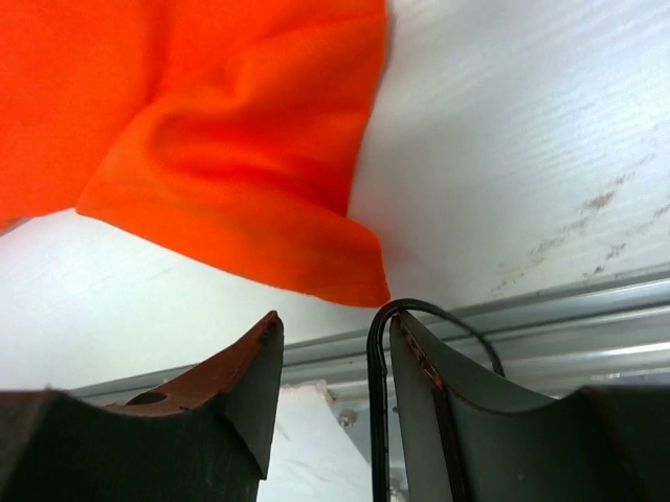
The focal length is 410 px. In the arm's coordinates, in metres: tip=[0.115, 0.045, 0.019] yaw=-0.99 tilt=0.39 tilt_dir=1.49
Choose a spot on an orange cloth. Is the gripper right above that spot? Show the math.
Orange cloth: pixel (199, 126)
Where the gripper would land: (348, 288)
Gap right in the image ~ -0.050 m
Gap up in the image ~ 0.061 m
Image right, in the arm's axes = (cos(yaw), sin(yaw)) = (cos(-0.99), sin(-0.99)) = (0.549, -0.836)
Image up, in the arm's axes = (-sin(yaw), cos(yaw)) = (0.836, 0.549)
Move = gap right * image right + gap up * image up = -0.050 * (0.549, -0.836) + 0.061 * (0.836, 0.549) = (0.024, 0.075) m
New position = tip + move = (0.115, 0.045) + (0.024, 0.075) = (0.139, 0.120) m
Length of the move = sqrt(0.024**2 + 0.075**2) = 0.079 m
Lined up (within 0.02 m)? 0.079 >= 0.02, so no
